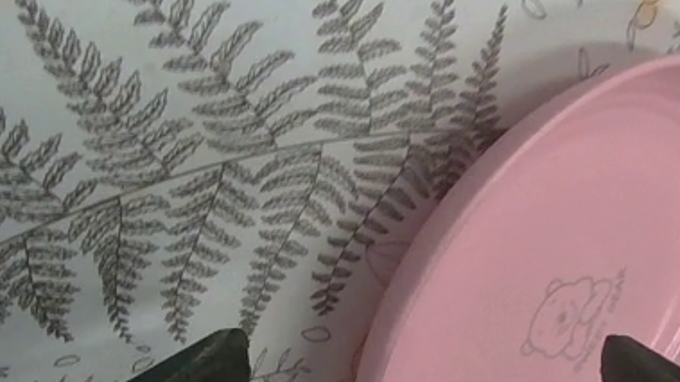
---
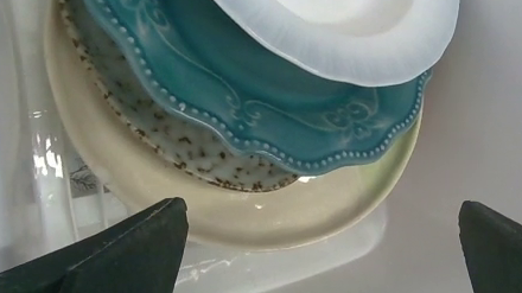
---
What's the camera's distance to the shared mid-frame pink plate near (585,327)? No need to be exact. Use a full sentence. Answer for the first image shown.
The shared mid-frame pink plate near (585,327) lies at roughly 26 cm from the camera.

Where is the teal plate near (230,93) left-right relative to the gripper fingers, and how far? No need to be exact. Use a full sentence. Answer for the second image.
The side offset from the fingertips to the teal plate near (230,93) works out to 4 cm to the left.

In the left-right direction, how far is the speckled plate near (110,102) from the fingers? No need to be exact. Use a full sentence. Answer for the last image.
Lining my fingers up with the speckled plate near (110,102) takes a sideways move of 10 cm to the left.

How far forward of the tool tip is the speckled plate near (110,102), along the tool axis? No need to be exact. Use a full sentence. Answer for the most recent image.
The approach depth from the fingertips to the speckled plate near (110,102) is about 7 cm.

